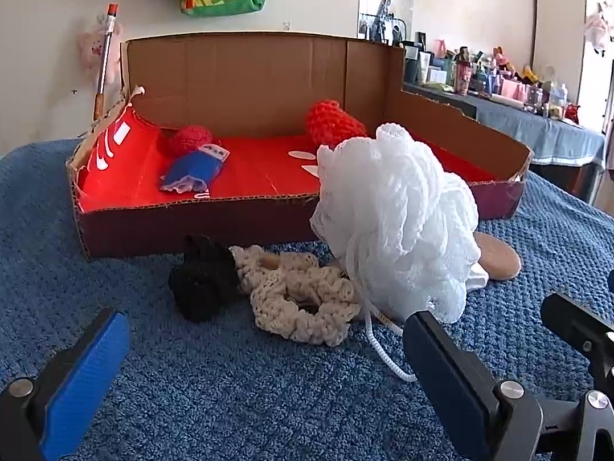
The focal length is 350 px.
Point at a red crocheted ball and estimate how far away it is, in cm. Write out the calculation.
Pixel: (189, 137)
Edges: (168, 146), (209, 130)
Apparent span = √((209 - 168)² + (146 - 130)²) = 44 px
Physical span ≈ 5.0 cm
Distance = focal length × physical span / apparent span = 350 × 5.0 / 44 = 39.8 cm
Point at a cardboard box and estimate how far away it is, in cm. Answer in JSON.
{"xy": [176, 227], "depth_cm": 20.2}
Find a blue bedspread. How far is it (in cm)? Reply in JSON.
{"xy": [209, 449], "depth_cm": 10.5}
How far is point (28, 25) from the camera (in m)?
1.04
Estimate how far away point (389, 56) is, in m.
0.43
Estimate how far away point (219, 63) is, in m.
0.40
